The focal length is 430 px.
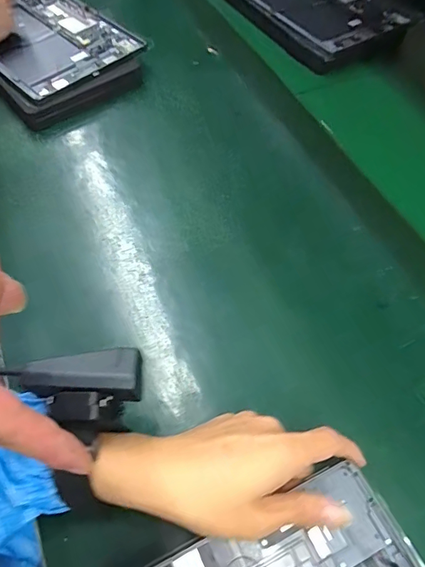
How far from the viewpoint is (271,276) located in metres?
0.388

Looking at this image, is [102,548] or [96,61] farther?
[96,61]

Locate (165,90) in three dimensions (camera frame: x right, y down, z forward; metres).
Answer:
(-0.058, -0.238, 0.527)

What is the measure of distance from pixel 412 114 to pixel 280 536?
0.487 m

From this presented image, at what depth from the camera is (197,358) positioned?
349mm

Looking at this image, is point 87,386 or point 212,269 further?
point 212,269

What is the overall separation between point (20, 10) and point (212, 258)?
473mm

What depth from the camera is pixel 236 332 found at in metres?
0.361

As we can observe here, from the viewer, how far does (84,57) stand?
0.527 m

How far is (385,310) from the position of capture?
373mm

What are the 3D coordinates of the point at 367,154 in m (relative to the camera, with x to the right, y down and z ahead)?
(0.183, -0.152, 0.520)

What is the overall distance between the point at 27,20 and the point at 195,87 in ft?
0.854

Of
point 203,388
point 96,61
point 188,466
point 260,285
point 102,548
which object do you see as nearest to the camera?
point 188,466

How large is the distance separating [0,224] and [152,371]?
0.217m

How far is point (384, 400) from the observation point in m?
0.332

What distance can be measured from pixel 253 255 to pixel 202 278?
5.3cm

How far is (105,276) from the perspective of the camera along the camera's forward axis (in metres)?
0.386

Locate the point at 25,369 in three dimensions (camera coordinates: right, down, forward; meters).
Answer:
(-0.113, 0.052, 0.253)

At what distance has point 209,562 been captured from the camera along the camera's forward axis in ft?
0.828

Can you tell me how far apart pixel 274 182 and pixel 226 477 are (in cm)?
30.4

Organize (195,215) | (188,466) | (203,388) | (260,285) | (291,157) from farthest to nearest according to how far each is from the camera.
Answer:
1. (291,157)
2. (195,215)
3. (260,285)
4. (203,388)
5. (188,466)

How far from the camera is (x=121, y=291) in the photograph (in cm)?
37.8

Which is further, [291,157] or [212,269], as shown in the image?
[291,157]
